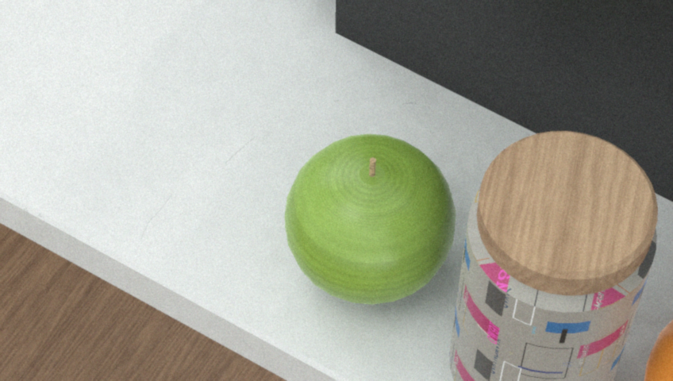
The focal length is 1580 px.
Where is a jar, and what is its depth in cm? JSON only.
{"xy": [553, 262], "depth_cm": 54.8}
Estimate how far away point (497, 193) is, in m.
0.564
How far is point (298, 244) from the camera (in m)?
0.651
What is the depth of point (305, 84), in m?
0.751
